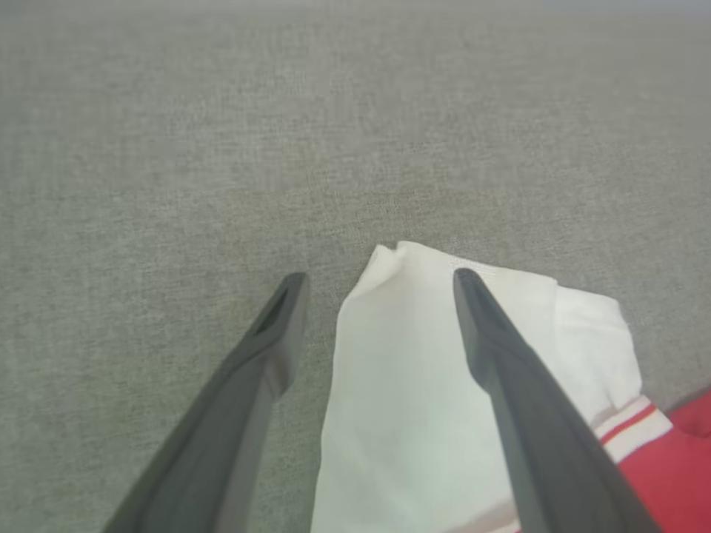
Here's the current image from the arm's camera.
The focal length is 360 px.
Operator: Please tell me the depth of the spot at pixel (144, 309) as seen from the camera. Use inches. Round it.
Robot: Somewhere near 6 in.
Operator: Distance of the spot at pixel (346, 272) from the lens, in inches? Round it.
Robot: Depth: 6 in.
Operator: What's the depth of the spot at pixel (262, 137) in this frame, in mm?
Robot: Looks like 174 mm.
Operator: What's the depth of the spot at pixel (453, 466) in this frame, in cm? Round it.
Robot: 15 cm, roughly.
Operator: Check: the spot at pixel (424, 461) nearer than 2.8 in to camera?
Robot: No.
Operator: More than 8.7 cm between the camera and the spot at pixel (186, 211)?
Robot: Yes.
